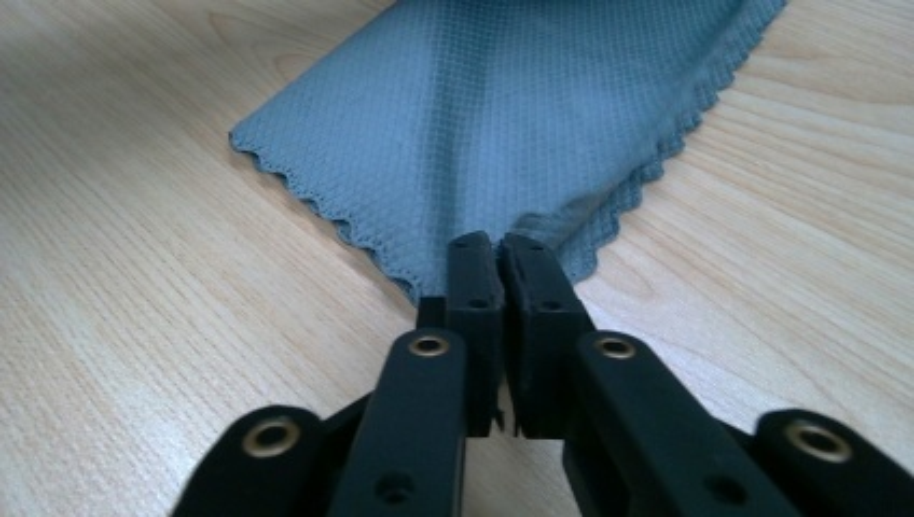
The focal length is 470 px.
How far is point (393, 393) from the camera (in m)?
0.061
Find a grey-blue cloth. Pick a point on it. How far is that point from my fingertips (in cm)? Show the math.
Where the fingertips would meet: pixel (492, 294), depth ≈ 11.2 cm
Grey-blue cloth: pixel (490, 117), depth ≈ 14.5 cm
Forward = object depth − fingertip depth = 14.5 − 11.2 = 3.3 cm
Right of the fingertips ≈ 0.2 cm
Down from the fingertips ≈ -5.2 cm
Distance = √(forward² + right² + down²) = √(3.3² + 0.2² + (-5.2)²) = 6.2 cm
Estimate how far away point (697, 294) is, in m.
0.120
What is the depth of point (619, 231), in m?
0.130
